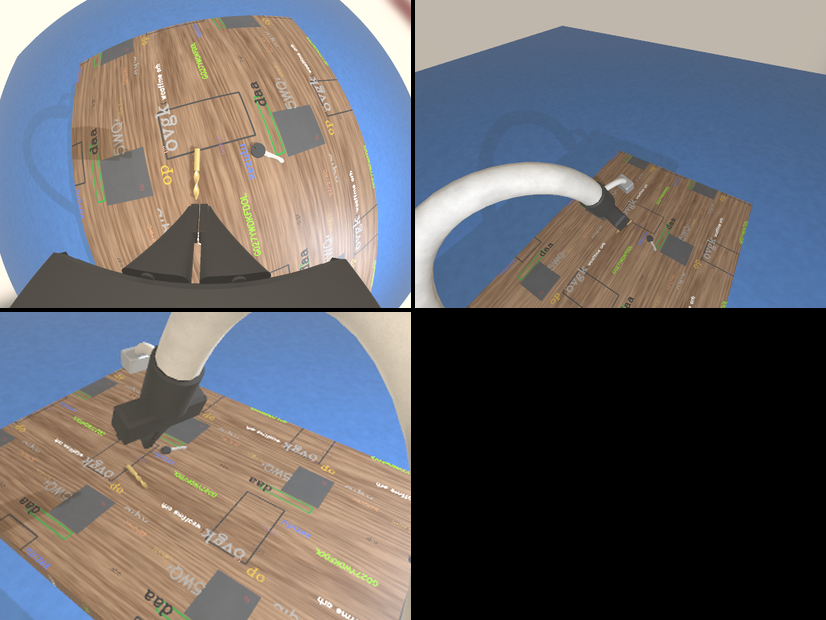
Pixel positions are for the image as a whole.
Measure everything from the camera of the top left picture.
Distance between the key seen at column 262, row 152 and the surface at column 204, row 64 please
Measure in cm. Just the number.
17.5
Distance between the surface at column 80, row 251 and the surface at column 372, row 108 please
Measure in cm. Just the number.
340.9
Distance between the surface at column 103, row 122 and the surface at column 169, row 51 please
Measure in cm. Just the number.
17.5
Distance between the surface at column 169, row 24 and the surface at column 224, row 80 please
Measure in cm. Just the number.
177.2
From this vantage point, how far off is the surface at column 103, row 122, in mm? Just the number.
236
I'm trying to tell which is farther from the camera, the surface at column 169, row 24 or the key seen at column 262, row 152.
surface at column 169, row 24
